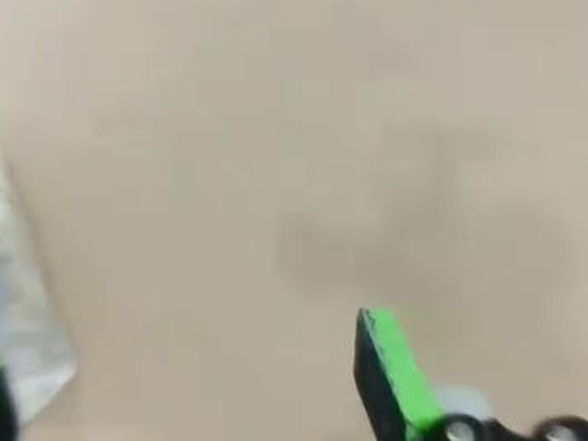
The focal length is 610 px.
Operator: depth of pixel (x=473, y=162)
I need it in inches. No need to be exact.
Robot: Roughly 18 in
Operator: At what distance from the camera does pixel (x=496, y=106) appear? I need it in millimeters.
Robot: Roughly 448 mm
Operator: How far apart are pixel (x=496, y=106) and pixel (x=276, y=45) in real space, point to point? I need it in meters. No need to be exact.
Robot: Roughly 0.19 m
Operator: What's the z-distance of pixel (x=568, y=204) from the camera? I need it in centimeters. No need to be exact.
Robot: Roughly 43 cm
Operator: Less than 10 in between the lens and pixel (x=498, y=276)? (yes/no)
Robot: No
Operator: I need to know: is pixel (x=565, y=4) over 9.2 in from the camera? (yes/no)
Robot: Yes
